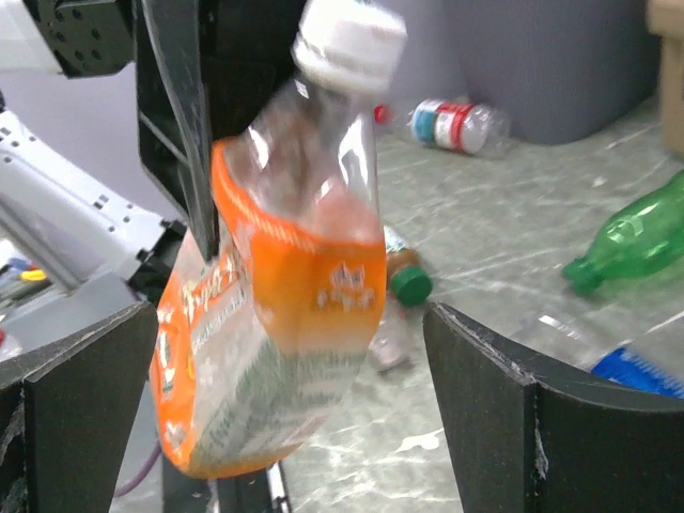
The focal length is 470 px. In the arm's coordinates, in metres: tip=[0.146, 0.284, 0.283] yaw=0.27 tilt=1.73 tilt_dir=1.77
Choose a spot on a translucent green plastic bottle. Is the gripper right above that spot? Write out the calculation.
Translucent green plastic bottle: at (648, 235)
Going straight down, the gripper lands at: (290, 312)
Gap right in the picture ≈ 0.223 m
Gap up in the picture ≈ 0.207 m
Picture right, in the arm's axes = (cos(yaw), sin(yaw)) = (cos(0.27), sin(0.27)) = (0.964, 0.267)
Picture up, in the arm's axes = (-sin(yaw), cos(yaw)) = (-0.267, 0.964)
Move = gap right × picture right + gap up × picture up = 0.223 × (0.964, 0.267) + 0.207 × (-0.267, 0.964) = (0.160, 0.259) m
Target = tip + move = (0.146, 0.284) + (0.160, 0.259) = (0.306, 0.543) m
Length of the move = √(0.160² + 0.259²) = 0.304 m
Lined up (within 0.02 m)? 0.304 ≥ 0.02, so no
